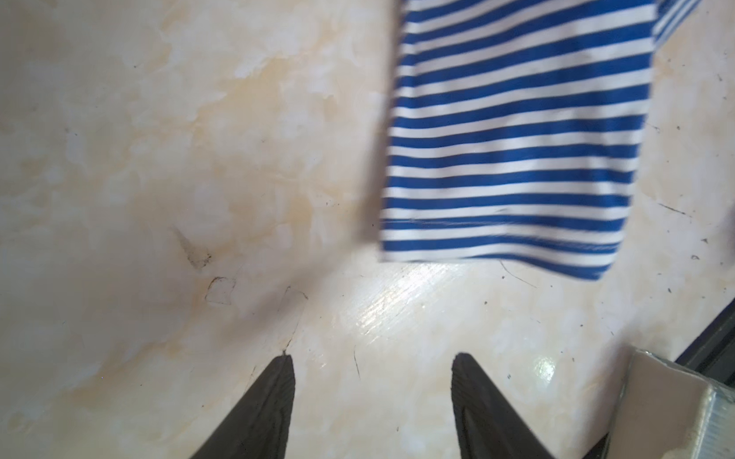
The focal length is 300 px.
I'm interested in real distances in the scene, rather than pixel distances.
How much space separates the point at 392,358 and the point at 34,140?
0.608ft

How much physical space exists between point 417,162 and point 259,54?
8.9 cm

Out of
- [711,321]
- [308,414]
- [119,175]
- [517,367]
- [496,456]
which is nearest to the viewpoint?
[496,456]

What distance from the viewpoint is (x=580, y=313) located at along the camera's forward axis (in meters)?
0.194

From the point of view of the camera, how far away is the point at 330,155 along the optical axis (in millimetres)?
145

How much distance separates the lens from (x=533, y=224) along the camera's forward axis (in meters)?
0.141

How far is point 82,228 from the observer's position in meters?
0.126

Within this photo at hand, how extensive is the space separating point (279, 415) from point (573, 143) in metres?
0.146

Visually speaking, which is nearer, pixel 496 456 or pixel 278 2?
pixel 496 456

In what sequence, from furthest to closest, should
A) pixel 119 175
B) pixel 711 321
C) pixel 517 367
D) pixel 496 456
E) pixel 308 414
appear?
1. pixel 711 321
2. pixel 517 367
3. pixel 308 414
4. pixel 119 175
5. pixel 496 456

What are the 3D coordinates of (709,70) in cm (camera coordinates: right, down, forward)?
(23.6, -10.3, 19.8)

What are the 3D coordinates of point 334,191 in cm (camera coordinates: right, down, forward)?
(-1.7, -1.8, 14.8)

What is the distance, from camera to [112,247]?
0.129 meters

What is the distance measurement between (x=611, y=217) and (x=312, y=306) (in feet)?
0.457

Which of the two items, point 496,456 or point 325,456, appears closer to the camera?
point 496,456

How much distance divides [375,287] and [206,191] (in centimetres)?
9.3

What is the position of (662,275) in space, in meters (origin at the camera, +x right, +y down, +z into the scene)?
(0.204, 0.029, 0.208)

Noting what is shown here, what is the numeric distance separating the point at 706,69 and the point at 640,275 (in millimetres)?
141

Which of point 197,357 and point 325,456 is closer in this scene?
point 197,357

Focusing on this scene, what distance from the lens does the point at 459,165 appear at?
14.4 centimetres

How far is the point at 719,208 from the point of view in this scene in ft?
0.704

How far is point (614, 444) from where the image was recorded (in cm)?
20.0

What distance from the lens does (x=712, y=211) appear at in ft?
0.699
